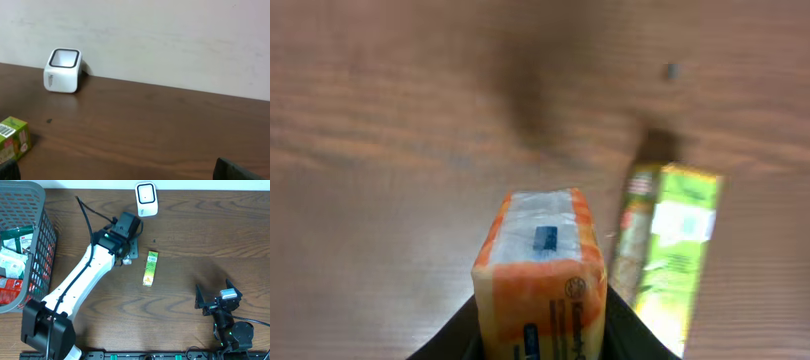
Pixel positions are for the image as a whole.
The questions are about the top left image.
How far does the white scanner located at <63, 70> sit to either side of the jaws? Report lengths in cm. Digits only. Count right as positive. -12.9
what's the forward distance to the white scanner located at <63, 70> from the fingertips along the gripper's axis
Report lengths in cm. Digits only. 40.4
